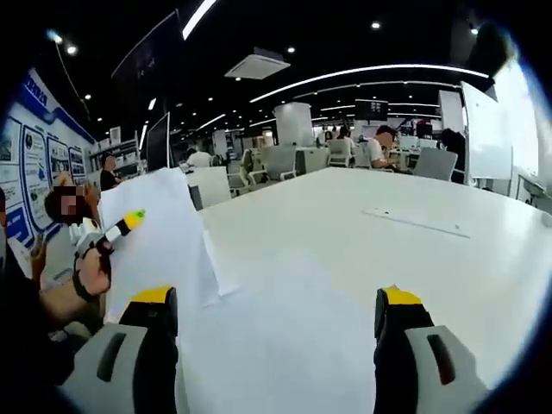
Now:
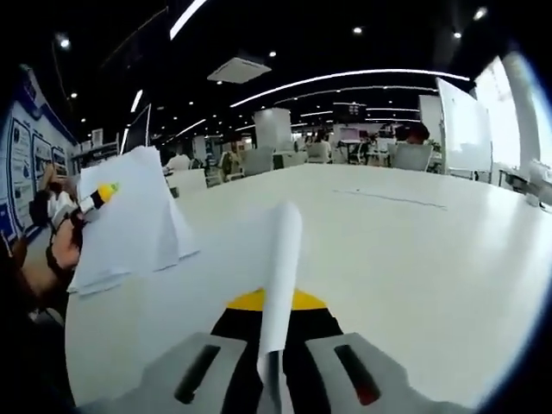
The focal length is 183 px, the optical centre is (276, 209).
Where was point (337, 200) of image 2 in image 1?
[364, 228]
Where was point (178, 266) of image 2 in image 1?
[220, 312]
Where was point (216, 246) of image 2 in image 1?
[252, 289]
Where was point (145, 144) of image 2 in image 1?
[166, 154]
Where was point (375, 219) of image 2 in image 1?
[399, 255]
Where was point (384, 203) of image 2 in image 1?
[408, 231]
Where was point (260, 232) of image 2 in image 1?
[293, 272]
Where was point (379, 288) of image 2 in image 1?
hidden
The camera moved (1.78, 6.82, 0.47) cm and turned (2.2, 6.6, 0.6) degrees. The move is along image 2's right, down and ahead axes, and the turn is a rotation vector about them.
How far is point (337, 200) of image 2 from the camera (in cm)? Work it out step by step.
Match in image 1: (364, 228)
Lens distortion: too large to triangulate
Estimated depth ≈ 35.3 cm
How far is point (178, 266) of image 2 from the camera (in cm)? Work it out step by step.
Match in image 1: (220, 312)
Lens distortion: too large to triangulate
Estimated depth ≈ 16.4 cm
